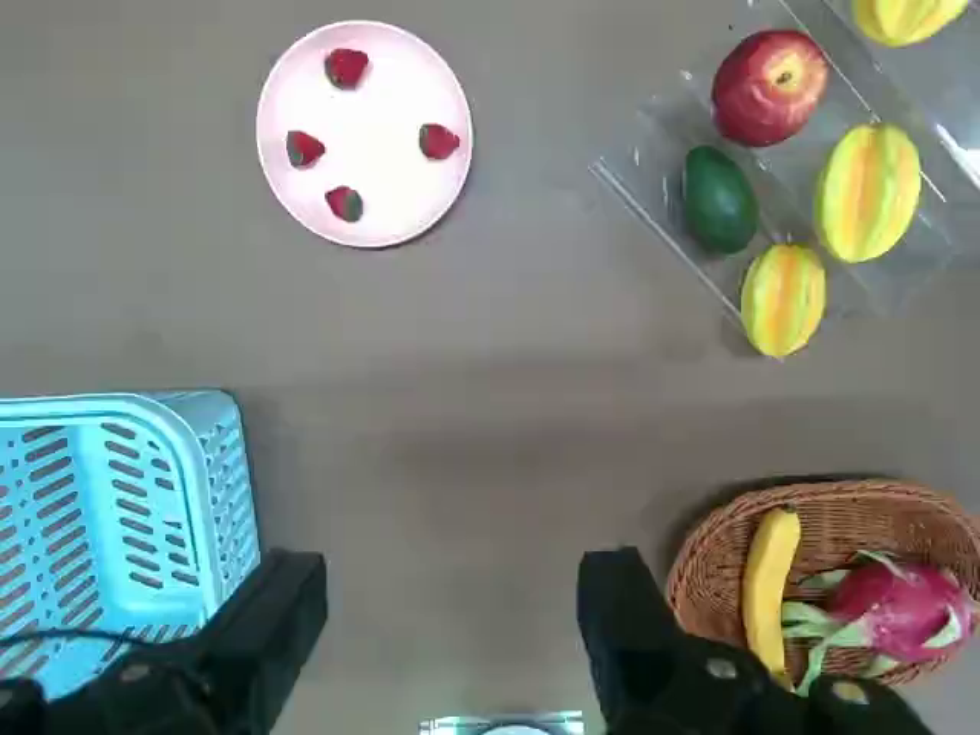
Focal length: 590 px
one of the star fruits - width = 73 mm.
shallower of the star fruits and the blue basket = The star fruits.
